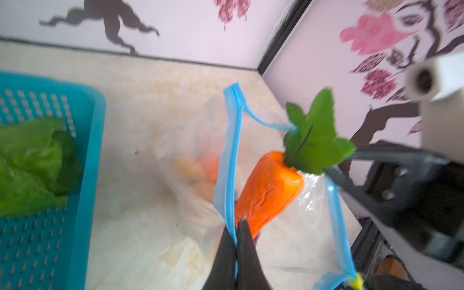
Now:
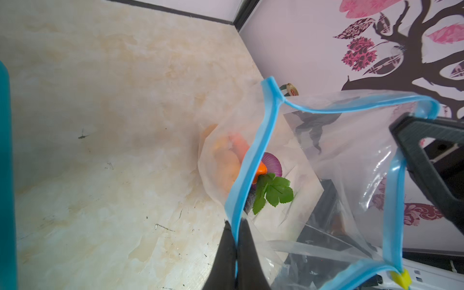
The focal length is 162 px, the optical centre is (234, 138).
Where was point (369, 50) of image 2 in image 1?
[387, 80]
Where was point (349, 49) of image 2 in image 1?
[367, 81]
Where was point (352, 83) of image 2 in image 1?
[376, 110]
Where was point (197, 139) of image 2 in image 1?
hidden
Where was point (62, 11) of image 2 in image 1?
[135, 69]
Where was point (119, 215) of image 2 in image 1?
[155, 218]
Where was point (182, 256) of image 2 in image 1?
[205, 269]
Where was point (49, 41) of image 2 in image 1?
[125, 88]
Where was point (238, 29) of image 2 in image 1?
[261, 73]
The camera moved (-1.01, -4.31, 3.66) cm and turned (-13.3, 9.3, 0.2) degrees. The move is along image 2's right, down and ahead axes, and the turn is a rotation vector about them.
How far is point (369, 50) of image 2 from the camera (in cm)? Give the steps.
In image 1: (387, 80)
Lens distortion: small, but non-square pixels can throw off triangulation
Estimated depth ≈ 46.5 cm
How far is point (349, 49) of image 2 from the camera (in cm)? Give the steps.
In image 1: (367, 81)
Lens distortion: small, but non-square pixels can throw off triangulation
Estimated depth ≈ 49.4 cm
